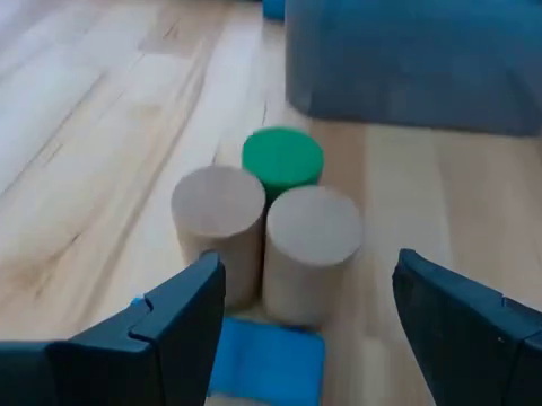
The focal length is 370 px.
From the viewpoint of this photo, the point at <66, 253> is 16.5 cm away.
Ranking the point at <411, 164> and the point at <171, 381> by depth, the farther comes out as the point at <411, 164>.
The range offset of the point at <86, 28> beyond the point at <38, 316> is 14.3 cm.
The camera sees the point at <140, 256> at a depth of 16.6 cm.
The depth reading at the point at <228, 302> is 14.5 cm.
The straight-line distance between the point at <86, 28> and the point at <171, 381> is 30.9 cm.
